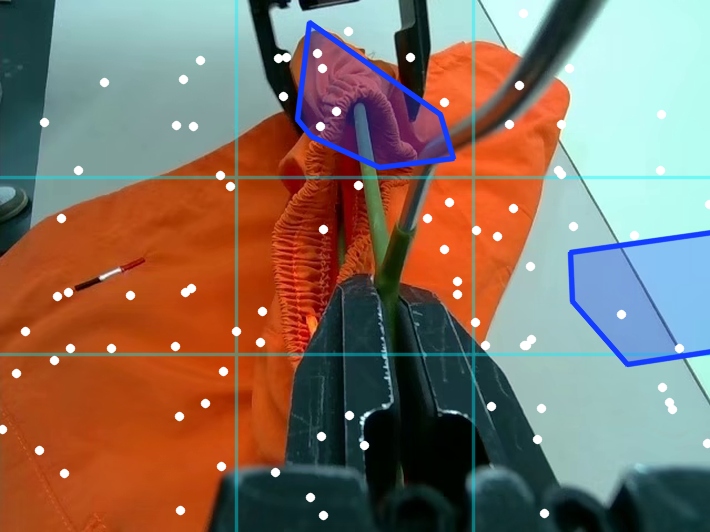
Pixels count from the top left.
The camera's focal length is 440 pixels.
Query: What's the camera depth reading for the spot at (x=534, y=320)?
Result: 21.6cm
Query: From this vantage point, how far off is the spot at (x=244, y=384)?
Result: 18.8cm
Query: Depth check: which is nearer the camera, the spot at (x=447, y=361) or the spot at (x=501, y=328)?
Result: the spot at (x=447, y=361)
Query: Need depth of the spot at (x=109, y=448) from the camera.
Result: 17.3cm
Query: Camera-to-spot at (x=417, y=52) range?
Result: 20.2cm
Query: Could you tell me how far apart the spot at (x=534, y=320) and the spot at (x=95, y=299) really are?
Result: 21.0cm
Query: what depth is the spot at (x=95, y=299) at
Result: 20.2cm
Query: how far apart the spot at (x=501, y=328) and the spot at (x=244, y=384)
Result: 12.3cm
